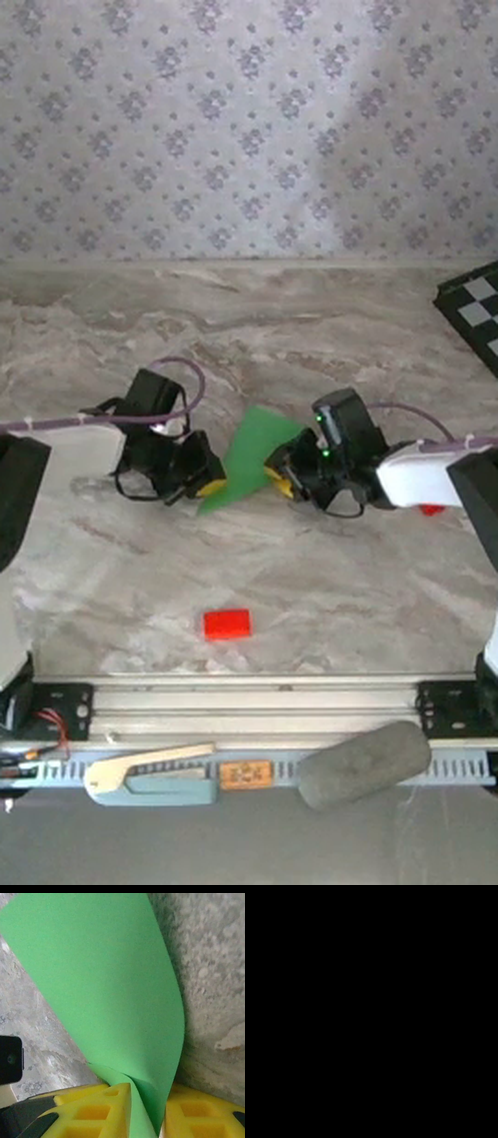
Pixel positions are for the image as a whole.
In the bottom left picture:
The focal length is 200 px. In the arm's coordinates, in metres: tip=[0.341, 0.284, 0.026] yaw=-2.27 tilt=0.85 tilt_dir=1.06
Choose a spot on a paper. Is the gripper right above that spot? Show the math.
Paper: at (97, 979)
Going straight down, the gripper lands at: (146, 1090)
Error right in the image ≈ -0.030 m
Error up in the image ≈ 0.047 m
Image right, in the arm's axes = (cos(yaw), sin(yaw)) = (cos(-2.27), sin(-2.27)) = (-0.644, -0.765)
Image up, in the arm's axes = (-sin(yaw), cos(yaw)) = (0.765, -0.644)
Move = error right · image right + error up · image up = -0.030 · (-0.644, -0.765) + 0.047 · (0.765, -0.644) = (0.055, -0.007) m
Target = tip + move = (0.341, 0.284) + (0.055, -0.007) = (0.396, 0.277) m
Length of the move = √(0.055² + (-0.007)²) = 0.055 m
Lined up (within 0.02 m)? 0.055 ≥ 0.02, so no
